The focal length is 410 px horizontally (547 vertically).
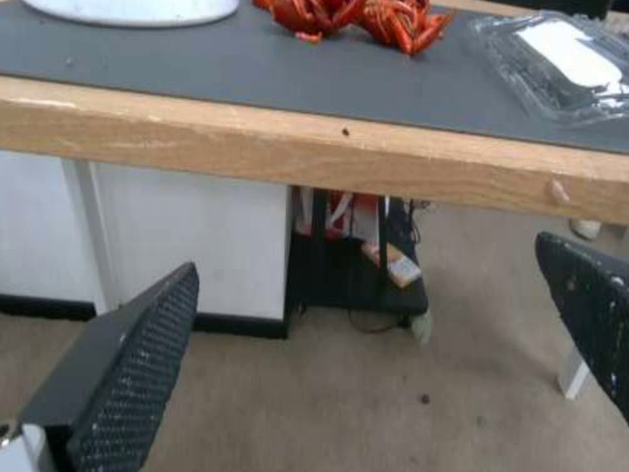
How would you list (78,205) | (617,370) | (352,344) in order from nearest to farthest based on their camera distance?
(617,370) → (78,205) → (352,344)

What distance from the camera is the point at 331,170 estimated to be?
214mm

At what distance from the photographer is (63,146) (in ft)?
0.71

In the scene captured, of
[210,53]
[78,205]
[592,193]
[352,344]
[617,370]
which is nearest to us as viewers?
[617,370]

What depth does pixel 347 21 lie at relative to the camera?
35.0 cm

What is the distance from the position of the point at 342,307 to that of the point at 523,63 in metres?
0.93

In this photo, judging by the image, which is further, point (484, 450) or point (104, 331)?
point (484, 450)

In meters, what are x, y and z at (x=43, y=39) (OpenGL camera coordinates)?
(-0.184, 0.100, -0.278)

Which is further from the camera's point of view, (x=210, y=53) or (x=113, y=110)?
(x=210, y=53)

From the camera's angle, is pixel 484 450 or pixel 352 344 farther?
pixel 352 344

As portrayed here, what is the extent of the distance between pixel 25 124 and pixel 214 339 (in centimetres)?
97.9

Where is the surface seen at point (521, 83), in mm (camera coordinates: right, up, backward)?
(150, 83, -288)

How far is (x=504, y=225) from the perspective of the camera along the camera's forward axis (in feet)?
5.67

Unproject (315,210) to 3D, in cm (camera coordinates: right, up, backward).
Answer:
(0.2, 5.7, -120.2)

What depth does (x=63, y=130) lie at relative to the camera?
213mm

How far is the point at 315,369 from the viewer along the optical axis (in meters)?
1.10

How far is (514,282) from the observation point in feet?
4.75

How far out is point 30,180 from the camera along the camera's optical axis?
1028 mm

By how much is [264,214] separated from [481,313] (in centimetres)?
76.7

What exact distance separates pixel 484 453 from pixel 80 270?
111.0cm

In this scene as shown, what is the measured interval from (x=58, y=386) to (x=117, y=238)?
1084 mm

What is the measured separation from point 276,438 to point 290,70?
0.81 meters

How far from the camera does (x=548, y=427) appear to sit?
105.0cm
